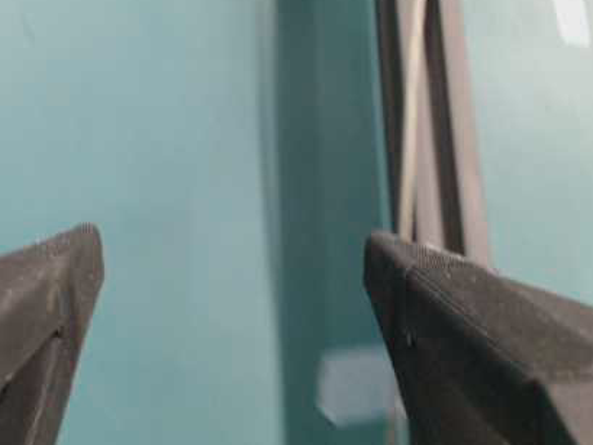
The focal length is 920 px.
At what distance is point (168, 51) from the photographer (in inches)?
10.94

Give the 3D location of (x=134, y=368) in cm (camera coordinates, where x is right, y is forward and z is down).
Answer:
(-4.2, 24.0, 3.8)

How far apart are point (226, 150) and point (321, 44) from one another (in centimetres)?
5.0

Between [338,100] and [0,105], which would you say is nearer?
[0,105]

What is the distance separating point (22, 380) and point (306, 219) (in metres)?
0.14

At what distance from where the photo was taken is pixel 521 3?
0.32m

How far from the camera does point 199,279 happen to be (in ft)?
0.83

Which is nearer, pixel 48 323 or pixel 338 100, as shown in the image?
pixel 48 323

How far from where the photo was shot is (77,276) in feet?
0.48

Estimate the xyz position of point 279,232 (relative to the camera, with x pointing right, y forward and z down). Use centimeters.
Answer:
(-0.5, 26.6, 0.3)

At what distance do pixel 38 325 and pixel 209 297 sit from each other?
0.13 meters

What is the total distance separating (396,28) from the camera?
0.26 meters

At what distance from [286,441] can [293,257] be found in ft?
0.17

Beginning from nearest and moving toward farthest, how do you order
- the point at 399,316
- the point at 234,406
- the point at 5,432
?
the point at 5,432, the point at 399,316, the point at 234,406

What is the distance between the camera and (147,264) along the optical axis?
25.1cm

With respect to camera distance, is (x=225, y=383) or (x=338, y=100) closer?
(x=225, y=383)

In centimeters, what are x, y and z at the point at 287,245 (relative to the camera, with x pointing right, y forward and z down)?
(-0.3, 26.5, 0.7)

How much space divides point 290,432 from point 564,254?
0.10 meters

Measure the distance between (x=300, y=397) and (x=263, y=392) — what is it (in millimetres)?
10

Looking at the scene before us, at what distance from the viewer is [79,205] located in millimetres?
252

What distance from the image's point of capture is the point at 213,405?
242mm

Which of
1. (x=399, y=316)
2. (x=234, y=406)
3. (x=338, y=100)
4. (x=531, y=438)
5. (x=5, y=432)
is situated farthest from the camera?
(x=338, y=100)

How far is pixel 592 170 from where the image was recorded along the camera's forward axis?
304 mm
